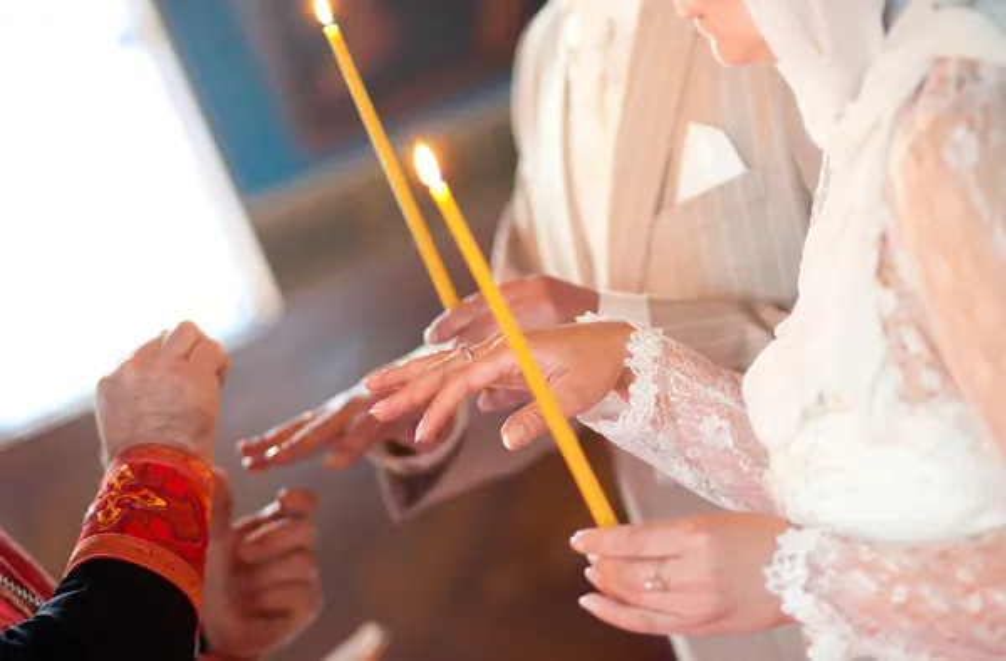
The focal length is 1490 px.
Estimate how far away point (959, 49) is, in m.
0.799
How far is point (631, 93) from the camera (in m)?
1.231
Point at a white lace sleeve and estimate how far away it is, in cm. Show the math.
Position in the image: (686, 423)
Edge pixels: (587, 317), (773, 510)
Apparent span = √((773 - 587)² + (510 - 317)²) = 268 px
Actual span ≈ 18.6 cm
Distance from the camera = focal length × actual span / apparent span = 1490 × 18.6 / 268 = 103.4 cm
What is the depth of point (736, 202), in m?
1.237
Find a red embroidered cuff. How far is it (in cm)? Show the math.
Position in the image: (153, 515)
Edge pixels: (140, 445), (197, 611)
Apparent span = √((197 - 140)² + (611 - 445)²) = 176 px
Actual span ≈ 11.5 cm
Distance from the camera = focal length × actual span / apparent span = 1490 × 11.5 / 176 = 97.4 cm
